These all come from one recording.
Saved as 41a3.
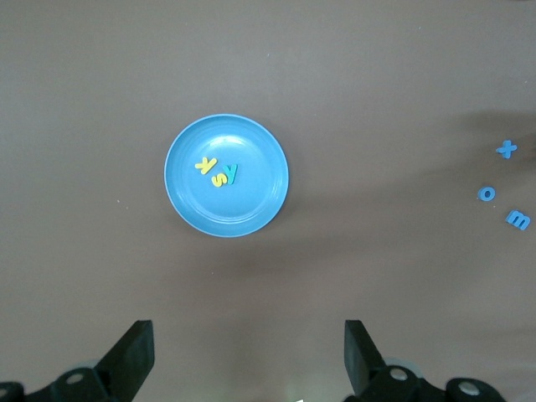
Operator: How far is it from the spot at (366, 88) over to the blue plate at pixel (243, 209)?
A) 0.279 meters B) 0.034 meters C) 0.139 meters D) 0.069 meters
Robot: A)
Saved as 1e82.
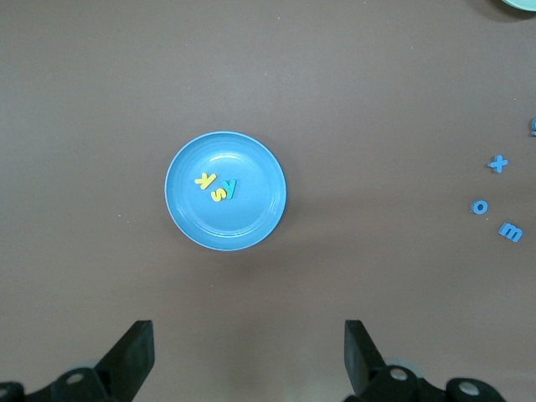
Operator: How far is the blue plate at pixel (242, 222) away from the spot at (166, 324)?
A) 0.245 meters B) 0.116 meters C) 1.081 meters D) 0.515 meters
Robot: A)
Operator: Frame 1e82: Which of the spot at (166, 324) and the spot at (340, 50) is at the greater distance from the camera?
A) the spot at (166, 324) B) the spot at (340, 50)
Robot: A)
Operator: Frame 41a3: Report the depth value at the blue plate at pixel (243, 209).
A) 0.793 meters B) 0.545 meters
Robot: B)
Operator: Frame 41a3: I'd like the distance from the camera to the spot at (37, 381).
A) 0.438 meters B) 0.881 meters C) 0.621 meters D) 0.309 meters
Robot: C)
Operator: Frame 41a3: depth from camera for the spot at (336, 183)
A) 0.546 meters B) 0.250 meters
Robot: A)
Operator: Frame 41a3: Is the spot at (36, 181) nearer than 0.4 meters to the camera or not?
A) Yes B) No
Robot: B)
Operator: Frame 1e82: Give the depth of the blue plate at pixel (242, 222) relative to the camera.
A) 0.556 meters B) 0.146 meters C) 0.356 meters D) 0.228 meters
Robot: A)
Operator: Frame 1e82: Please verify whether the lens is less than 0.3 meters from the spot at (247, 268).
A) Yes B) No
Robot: B)
